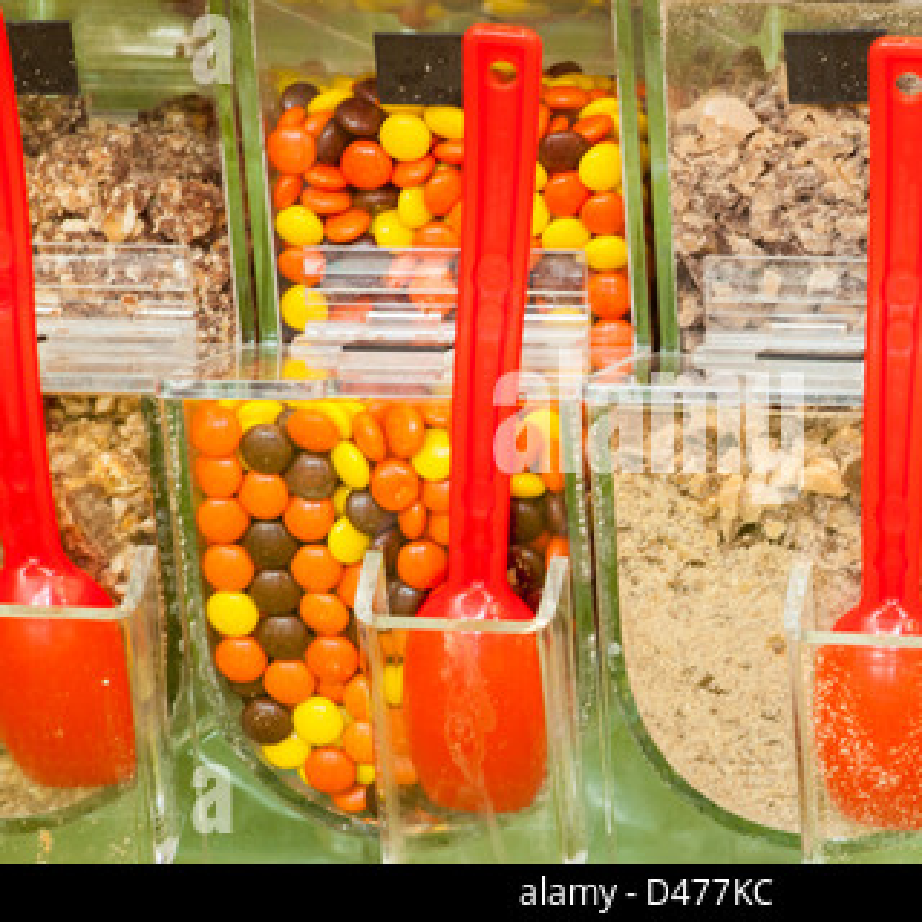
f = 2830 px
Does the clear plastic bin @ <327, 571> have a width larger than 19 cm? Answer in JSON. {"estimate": false}
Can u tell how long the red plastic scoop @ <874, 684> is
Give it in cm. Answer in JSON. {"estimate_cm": 19.7}
